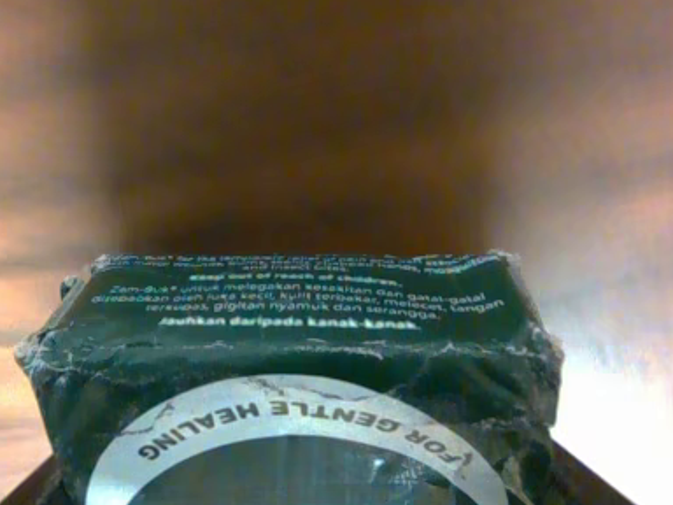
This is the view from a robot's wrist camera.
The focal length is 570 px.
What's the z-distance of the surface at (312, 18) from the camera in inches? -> 3.5 in from the camera.
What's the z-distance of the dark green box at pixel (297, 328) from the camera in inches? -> 2.5 in from the camera.
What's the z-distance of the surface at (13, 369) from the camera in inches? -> 4.5 in from the camera.
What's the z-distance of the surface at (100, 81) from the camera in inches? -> 3.6 in from the camera.
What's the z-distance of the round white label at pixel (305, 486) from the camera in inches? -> 2.5 in from the camera.
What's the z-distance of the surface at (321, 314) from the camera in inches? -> 2.5 in from the camera.
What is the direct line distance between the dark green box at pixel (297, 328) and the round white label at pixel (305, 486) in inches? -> Approximately 0.7 in.
